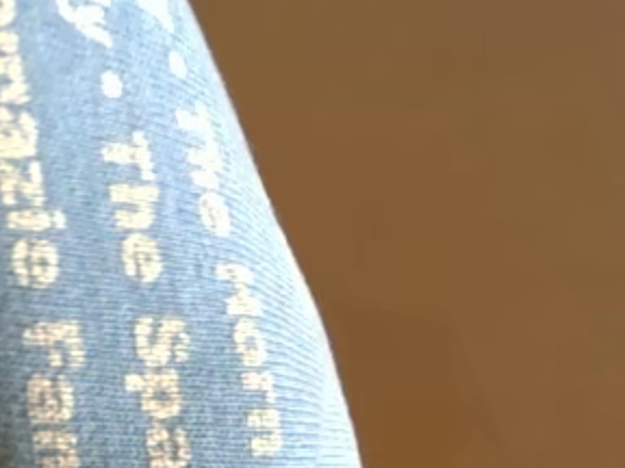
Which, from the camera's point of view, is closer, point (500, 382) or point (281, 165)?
point (281, 165)

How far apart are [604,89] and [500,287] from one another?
2.96 inches

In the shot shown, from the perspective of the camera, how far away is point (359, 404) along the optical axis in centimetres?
31.3

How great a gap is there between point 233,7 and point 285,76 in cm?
2.6

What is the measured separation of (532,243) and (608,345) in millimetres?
50

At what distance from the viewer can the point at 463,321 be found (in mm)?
266

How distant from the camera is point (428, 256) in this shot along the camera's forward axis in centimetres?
25.1

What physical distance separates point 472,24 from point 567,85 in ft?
0.10

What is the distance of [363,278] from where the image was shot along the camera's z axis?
0.869 feet

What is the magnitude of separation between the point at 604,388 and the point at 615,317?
0.04 meters

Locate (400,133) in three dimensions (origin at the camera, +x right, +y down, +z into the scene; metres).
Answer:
(0.025, -0.030, 0.223)

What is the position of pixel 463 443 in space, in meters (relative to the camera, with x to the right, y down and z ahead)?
(0.062, 0.089, 0.311)

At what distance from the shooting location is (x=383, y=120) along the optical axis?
0.22 metres

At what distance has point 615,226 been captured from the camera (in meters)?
0.23

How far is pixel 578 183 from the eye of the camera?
8.68 inches

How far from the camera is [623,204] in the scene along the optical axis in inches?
8.73

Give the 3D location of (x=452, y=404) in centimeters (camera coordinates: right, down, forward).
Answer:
(5.5, 7.0, 29.7)

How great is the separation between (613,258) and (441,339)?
0.07m

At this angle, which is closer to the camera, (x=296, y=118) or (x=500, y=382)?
(x=296, y=118)

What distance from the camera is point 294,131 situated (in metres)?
0.23
